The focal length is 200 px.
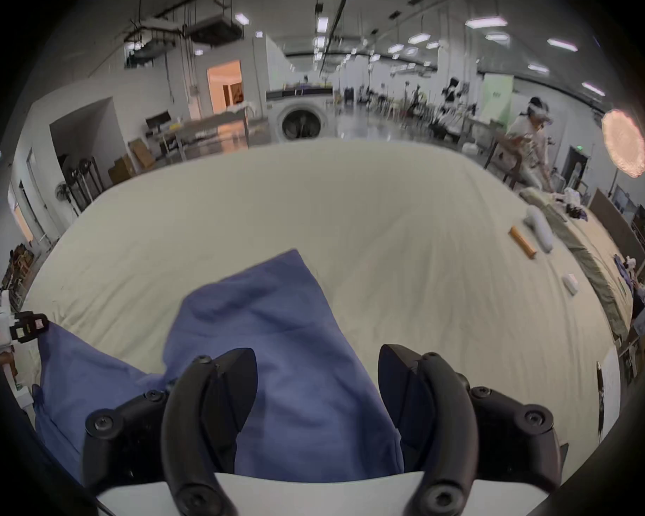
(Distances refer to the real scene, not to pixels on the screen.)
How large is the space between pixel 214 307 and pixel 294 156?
491mm

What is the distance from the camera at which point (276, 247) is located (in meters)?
0.257

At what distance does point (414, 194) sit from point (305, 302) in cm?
30.5

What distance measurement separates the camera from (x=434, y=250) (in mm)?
245

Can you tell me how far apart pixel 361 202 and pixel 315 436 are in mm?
326

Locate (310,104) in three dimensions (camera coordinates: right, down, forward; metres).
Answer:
(-0.103, -1.304, 1.380)

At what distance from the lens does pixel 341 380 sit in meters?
0.141

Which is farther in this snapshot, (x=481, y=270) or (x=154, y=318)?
(x=481, y=270)

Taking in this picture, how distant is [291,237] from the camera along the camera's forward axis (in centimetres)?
26.9

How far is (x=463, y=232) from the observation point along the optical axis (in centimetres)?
27.4

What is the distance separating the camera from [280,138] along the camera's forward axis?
1.591 meters

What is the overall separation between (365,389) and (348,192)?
0.320 metres

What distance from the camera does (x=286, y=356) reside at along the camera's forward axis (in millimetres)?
158

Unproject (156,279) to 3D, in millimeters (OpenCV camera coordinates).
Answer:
(-239, 31, 222)

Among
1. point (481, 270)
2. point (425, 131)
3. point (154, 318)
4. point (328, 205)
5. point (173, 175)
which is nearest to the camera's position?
point (154, 318)

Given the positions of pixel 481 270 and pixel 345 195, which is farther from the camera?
pixel 345 195

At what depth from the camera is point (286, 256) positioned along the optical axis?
237 mm

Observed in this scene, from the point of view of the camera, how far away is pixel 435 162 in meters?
0.529

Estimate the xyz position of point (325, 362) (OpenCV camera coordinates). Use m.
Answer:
(0.002, 0.088, 0.153)

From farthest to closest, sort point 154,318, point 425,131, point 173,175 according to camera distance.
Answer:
point 425,131 → point 173,175 → point 154,318

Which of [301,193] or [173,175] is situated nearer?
[301,193]

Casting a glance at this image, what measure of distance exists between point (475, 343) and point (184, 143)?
6.804m

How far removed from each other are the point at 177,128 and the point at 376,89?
22.054 feet
